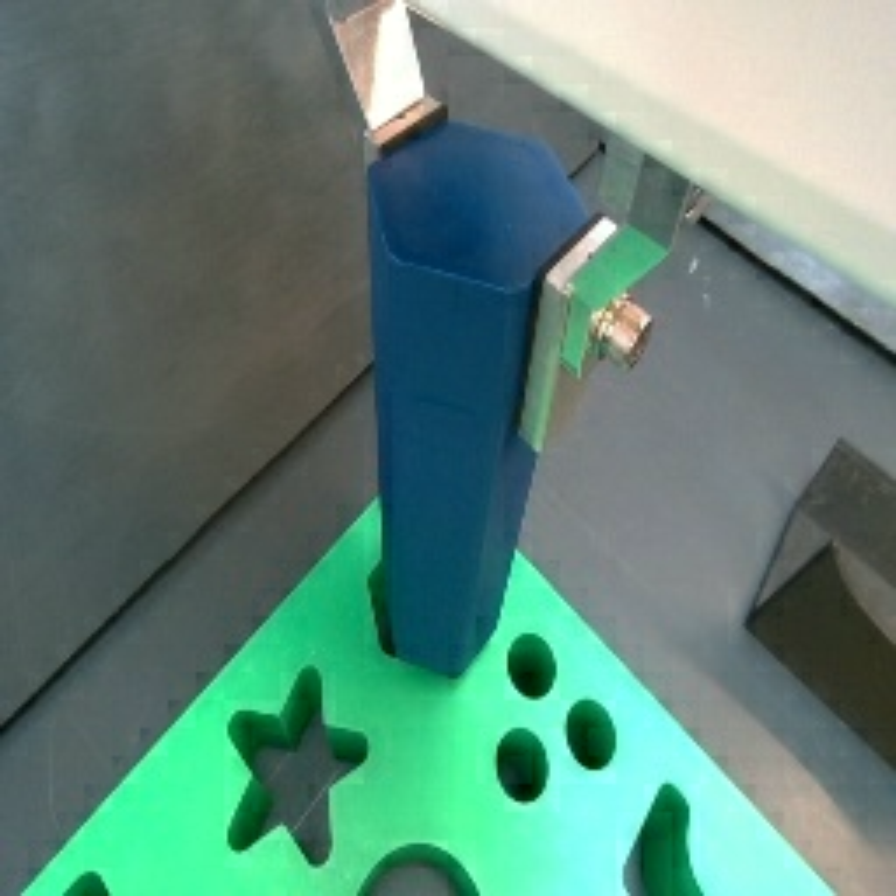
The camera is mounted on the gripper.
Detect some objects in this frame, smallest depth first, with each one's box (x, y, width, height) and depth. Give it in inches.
green shape sorting board: [28, 508, 802, 388], 9.5 in
black plastic block: [746, 441, 150, 325], 10.5 in

